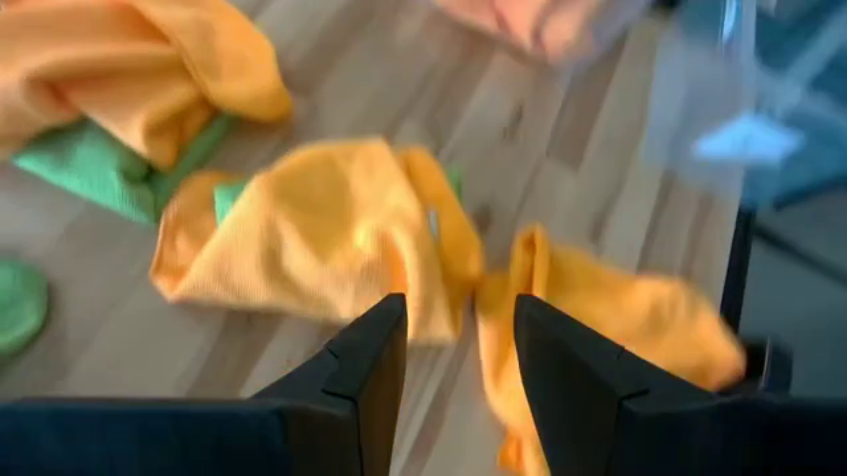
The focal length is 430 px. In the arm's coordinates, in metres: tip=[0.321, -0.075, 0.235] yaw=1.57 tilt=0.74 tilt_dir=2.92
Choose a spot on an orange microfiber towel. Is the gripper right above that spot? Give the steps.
Orange microfiber towel: at (346, 229)
Going straight down, the gripper lands at: (377, 378)
Gap right in the picture ≈ -0.032 m
Gap up in the picture ≈ 0.101 m
Picture right, in the arm's axes = (cos(yaw), sin(yaw)) = (cos(1.57), sin(1.57)) = (0.001, 1.000)
Picture up, in the arm's axes = (-sin(yaw), cos(yaw)) = (-1.000, 0.001)
Move = gap right × picture right + gap up × picture up = -0.032 × (0.001, 1.000) + 0.101 × (-1.000, 0.001) = (-0.101, -0.032) m
Goal = tip + move = (0.321, -0.075) + (-0.101, -0.032) = (0.220, -0.107) m
Length of the move = √((-0.101)² + (-0.032)²) = 0.106 m
Lined up (within 0.02 m)? 0.106 ≥ 0.02, so no
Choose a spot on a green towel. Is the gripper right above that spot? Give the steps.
Green towel: at (21, 279)
Going straight down, the gripper lands at: (377, 378)
Gap right in the picture ≈ -0.252 m
Gap up in the picture ≈ 0.060 m
Picture right, in the arm's axes = (cos(yaw), sin(yaw)) = (cos(1.57), sin(1.57)) = (0.001, 1.000)
Picture up, in the arm's axes = (-sin(yaw), cos(yaw)) = (-1.000, 0.001)
Move = gap right × picture right + gap up × picture up = -0.252 × (0.001, 1.000) + 0.060 × (-1.000, 0.001) = (-0.060, -0.252) m
Goal = tip + move = (0.321, -0.075) + (-0.060, -0.252) = (0.261, -0.327) m
Length of the move = √((-0.060)² + (-0.252)²) = 0.259 m
Lined up (within 0.02 m)? 0.259 ≥ 0.02, so no
